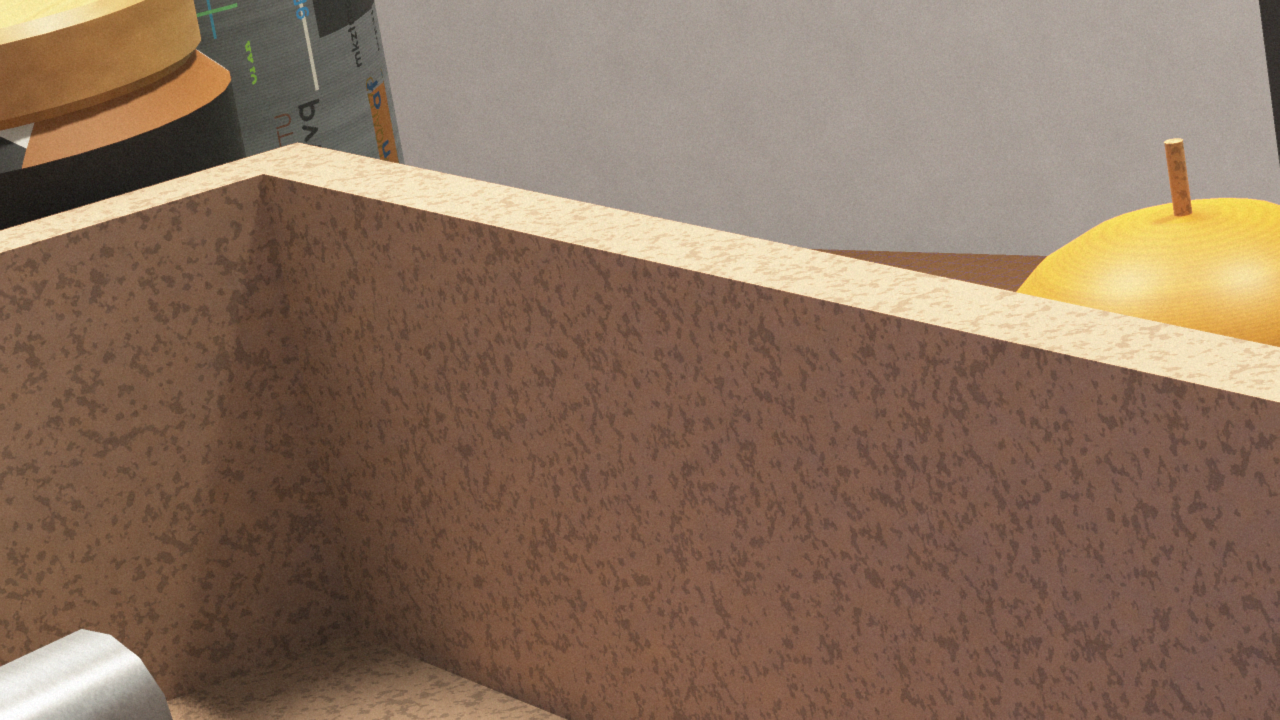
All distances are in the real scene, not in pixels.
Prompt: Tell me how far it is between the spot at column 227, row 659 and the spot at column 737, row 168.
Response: 3.606 m.

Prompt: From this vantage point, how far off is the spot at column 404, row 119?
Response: 4.466 m.

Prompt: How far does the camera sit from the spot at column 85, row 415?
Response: 0.596 m.

